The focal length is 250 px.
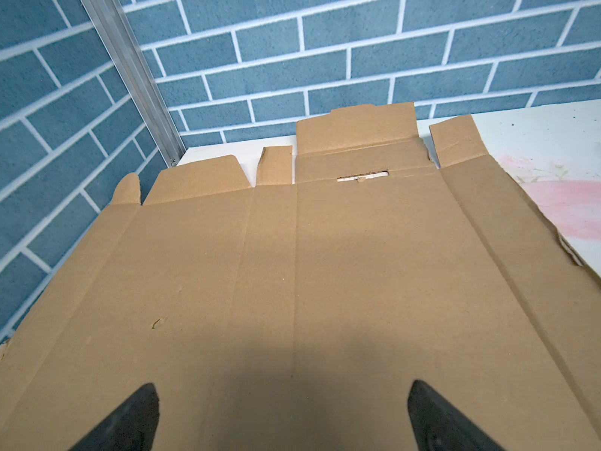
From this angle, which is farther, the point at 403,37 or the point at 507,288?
the point at 403,37

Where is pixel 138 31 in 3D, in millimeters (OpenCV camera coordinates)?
(-238, -263, 372)

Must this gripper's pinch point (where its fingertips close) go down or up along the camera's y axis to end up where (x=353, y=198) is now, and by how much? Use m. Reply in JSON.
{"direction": "up", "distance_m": 0.084}

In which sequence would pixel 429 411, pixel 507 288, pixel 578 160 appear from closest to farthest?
pixel 429 411
pixel 507 288
pixel 578 160

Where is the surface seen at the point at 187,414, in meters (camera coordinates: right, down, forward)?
(-0.075, 0.117, 0.153)

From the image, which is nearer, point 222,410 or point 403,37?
point 222,410

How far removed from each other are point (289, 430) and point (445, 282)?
150 mm

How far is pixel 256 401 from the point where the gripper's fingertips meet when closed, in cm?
8.5

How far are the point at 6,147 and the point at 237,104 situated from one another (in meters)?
0.292

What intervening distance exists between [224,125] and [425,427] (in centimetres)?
47.3

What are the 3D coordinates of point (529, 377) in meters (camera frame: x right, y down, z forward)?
(0.133, 0.083, 0.153)

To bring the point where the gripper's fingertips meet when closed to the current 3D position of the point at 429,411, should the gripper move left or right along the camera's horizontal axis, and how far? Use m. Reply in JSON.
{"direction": "right", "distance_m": 0.048}

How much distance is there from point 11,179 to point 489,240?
1.462ft

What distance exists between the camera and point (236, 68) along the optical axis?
396 millimetres

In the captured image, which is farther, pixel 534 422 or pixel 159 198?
pixel 159 198

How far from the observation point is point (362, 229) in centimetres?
25.1

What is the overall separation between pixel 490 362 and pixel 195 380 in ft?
0.636

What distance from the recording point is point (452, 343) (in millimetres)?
170

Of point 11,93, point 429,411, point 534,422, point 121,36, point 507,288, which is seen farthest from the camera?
point 121,36

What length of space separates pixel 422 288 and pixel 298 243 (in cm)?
11.1

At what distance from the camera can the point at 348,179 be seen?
1.027ft

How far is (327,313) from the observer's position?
0.193 m

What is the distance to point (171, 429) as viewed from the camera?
5.81 inches

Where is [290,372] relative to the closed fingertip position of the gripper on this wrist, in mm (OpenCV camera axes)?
(1, 36, 77)

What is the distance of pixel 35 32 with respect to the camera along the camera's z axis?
267mm

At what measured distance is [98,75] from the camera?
34.0 centimetres

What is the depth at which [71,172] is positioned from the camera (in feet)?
0.954
